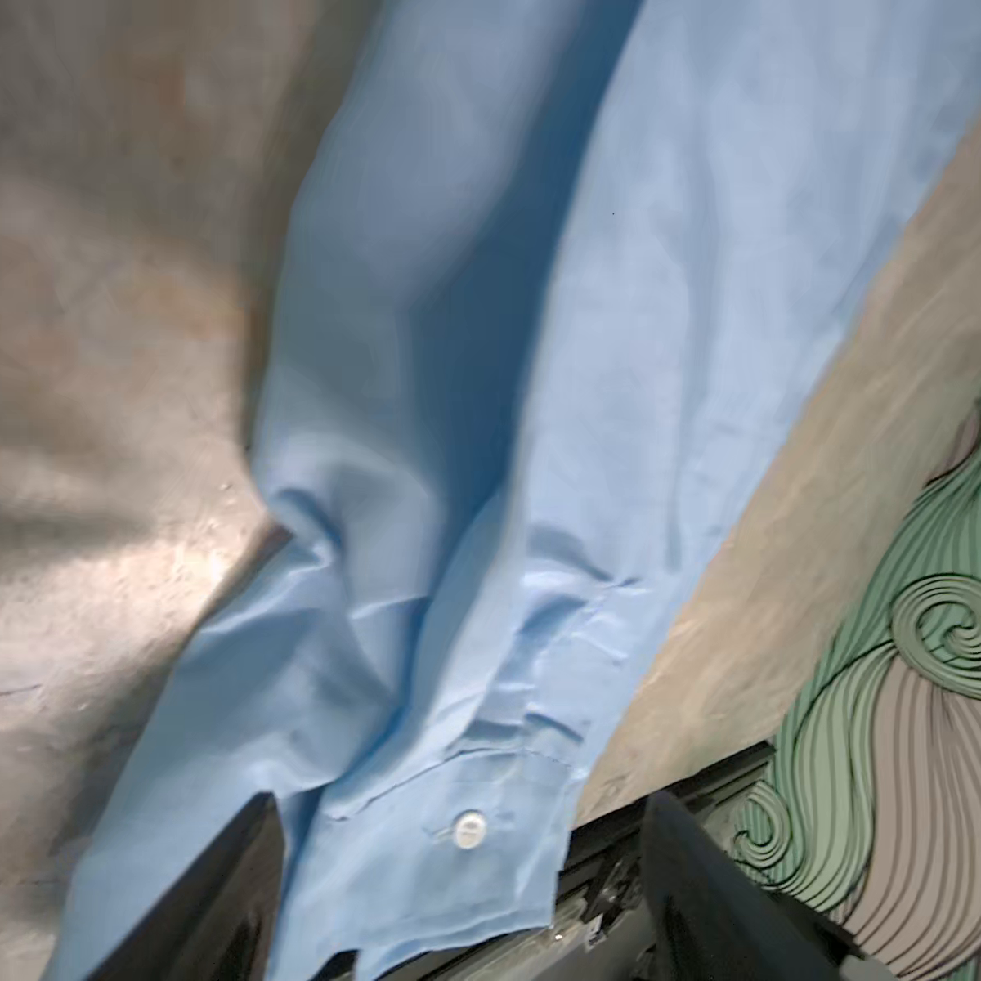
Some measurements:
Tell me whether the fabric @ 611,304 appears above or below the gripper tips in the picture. above
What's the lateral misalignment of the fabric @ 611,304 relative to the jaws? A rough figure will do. 4 centimetres right
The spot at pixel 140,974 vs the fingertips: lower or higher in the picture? lower
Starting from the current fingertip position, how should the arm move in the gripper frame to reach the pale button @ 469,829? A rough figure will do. 0 centimetres right / 9 centimetres down / 6 centimetres forward
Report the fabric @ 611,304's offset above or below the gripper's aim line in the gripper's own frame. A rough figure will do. 7 centimetres up
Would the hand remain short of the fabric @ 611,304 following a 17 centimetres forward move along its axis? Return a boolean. false
